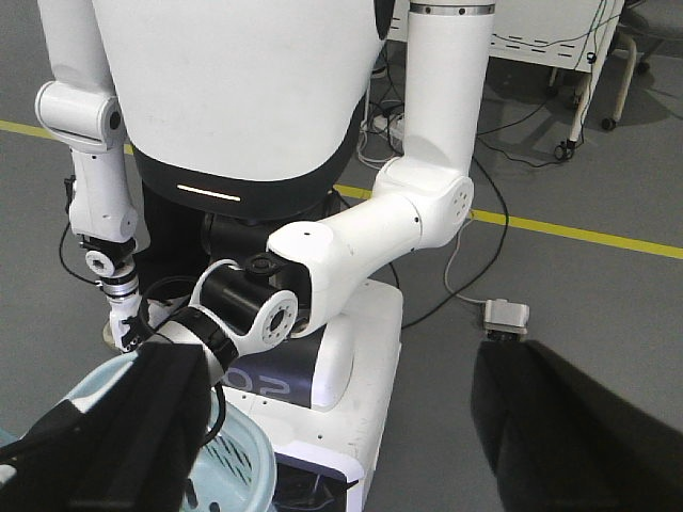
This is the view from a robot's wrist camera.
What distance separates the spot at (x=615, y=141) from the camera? 2.40 m
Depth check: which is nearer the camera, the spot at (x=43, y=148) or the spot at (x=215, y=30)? the spot at (x=215, y=30)
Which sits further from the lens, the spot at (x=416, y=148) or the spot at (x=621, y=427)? the spot at (x=416, y=148)
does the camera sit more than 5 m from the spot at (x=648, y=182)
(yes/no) no
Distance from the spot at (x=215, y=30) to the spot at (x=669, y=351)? 1.59 m
